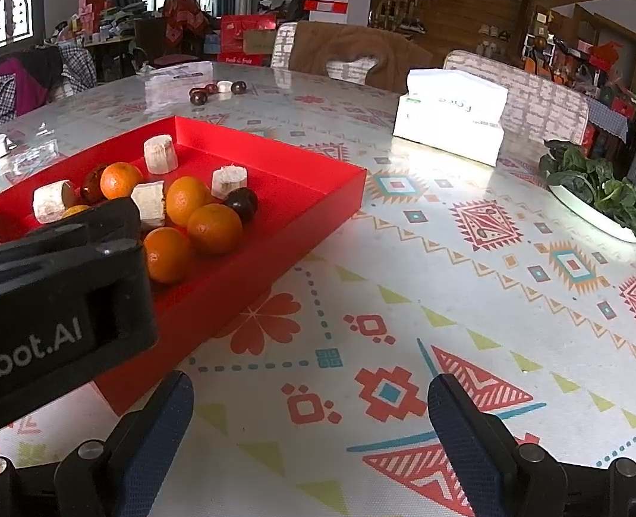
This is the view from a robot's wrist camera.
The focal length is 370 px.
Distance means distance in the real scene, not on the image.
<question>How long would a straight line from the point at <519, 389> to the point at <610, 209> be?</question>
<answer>30.0 centimeters.</answer>
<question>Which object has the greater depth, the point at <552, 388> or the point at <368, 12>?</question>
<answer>The point at <368, 12>.</answer>
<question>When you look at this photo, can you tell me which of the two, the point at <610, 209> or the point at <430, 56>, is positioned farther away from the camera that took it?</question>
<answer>The point at <430, 56>.</answer>
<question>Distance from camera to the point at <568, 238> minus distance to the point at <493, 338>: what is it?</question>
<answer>11.0 centimeters.</answer>
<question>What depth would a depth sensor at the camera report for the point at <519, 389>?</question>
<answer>16.8 centimeters.</answer>
